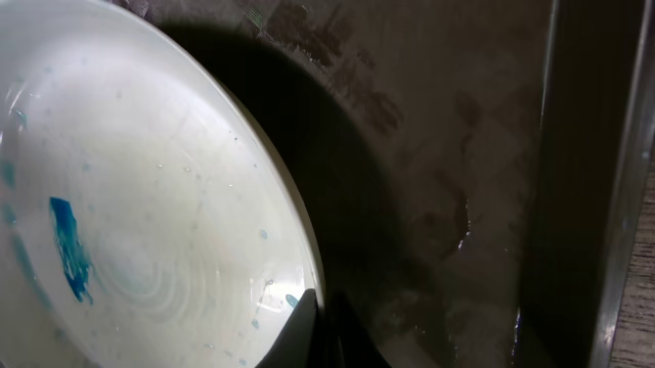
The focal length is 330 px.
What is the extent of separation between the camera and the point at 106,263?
14.0 centimetres

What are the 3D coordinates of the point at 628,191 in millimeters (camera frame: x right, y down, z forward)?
(73, 2, 79)

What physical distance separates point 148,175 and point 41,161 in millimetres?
60

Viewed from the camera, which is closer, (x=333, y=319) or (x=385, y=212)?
(x=333, y=319)

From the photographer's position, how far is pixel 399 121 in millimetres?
92

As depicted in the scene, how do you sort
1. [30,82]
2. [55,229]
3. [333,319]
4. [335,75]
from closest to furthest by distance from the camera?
[333,319] < [335,75] < [30,82] < [55,229]

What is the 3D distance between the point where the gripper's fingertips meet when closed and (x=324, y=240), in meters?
0.021

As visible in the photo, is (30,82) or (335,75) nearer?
(335,75)

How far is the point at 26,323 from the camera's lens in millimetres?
154

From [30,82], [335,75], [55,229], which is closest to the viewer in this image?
[335,75]

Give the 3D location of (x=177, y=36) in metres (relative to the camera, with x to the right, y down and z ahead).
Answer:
(-0.048, -0.048, 0.109)

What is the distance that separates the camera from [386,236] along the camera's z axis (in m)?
0.102

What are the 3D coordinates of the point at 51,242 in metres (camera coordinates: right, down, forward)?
(-0.125, 0.028, 0.151)

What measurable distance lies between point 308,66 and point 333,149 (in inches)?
0.99

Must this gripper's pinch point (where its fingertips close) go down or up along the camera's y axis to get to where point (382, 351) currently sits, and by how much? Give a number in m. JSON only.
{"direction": "down", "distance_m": 0.022}

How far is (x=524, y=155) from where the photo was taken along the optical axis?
0.276 feet

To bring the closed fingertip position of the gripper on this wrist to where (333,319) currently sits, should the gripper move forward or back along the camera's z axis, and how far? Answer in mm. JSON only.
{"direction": "back", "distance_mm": 21}

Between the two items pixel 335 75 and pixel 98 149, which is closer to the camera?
pixel 335 75

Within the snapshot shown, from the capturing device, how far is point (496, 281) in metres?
0.094

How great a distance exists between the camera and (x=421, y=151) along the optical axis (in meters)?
0.092

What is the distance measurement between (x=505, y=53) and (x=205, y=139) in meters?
0.089

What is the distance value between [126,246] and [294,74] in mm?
99

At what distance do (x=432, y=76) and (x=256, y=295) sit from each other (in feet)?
0.292

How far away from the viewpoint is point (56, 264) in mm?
152

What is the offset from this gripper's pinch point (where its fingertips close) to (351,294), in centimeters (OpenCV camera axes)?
(0.9, 0.3, 1.6)

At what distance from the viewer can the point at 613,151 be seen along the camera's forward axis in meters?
0.078

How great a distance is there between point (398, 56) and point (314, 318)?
0.227 ft
